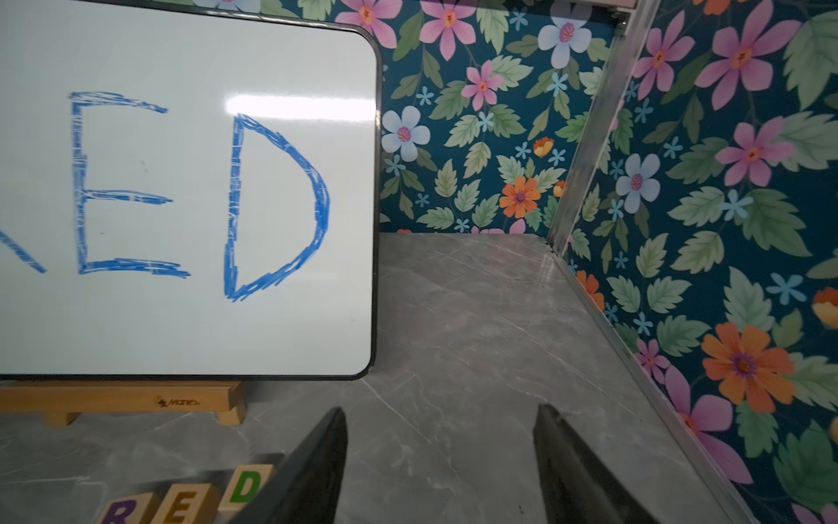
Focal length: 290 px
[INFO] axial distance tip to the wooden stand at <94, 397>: 4 inches.
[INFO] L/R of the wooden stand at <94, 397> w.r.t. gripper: Left.
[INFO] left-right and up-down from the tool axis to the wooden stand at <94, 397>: Left by 12 inches, then down by 5 inches.
